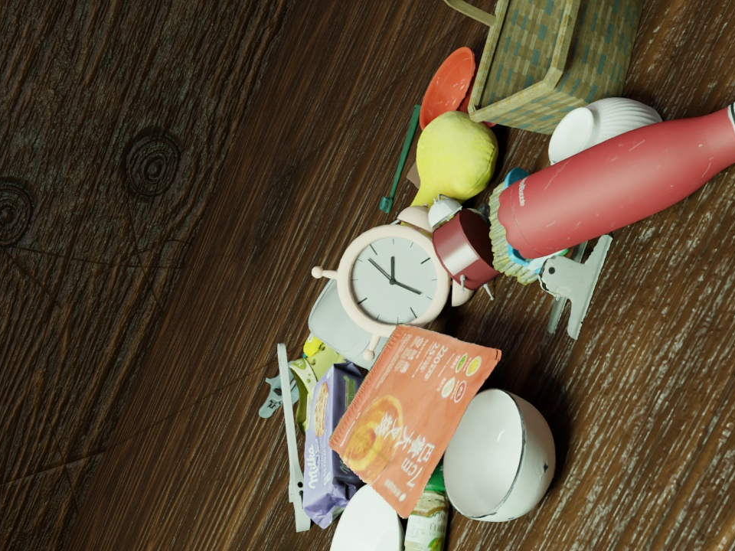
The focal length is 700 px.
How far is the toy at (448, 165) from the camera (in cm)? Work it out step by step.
Edge pixels: (456, 110), (456, 200)
Actual size across the line of sight ≈ 11.4 cm
Size in pixels = 200 − 110 = 90 px
Depth = focal length × actual size ÷ size in pixels = 700 × 11.4 ÷ 90 = 88.7 cm
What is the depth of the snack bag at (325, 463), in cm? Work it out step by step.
Edge pixels: (333, 364), (333, 519)
Actual size across the line of sight ≈ 20.7 cm
Size in pixels = 519 − 364 = 155 px
Depth = focal length × actual size ÷ size in pixels = 700 × 20.7 ÷ 155 = 93.5 cm
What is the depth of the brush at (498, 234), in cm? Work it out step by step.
Edge pixels: (493, 190), (538, 277)
Actual size across the line of sight ≈ 10.3 cm
Size in pixels = √((538 − 493)² + (277 − 190)²) = 98 px
Depth = focal length × actual size ÷ size in pixels = 700 × 10.3 ÷ 98 = 73.6 cm
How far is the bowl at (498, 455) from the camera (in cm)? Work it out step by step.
Edge pixels: (498, 388), (498, 522)
Actual size across the line of sight ≈ 11.8 cm
Size in pixels = 522 − 388 = 134 px
Depth = focal length × actual size ÷ size in pixels = 700 × 11.8 ÷ 134 = 61.6 cm
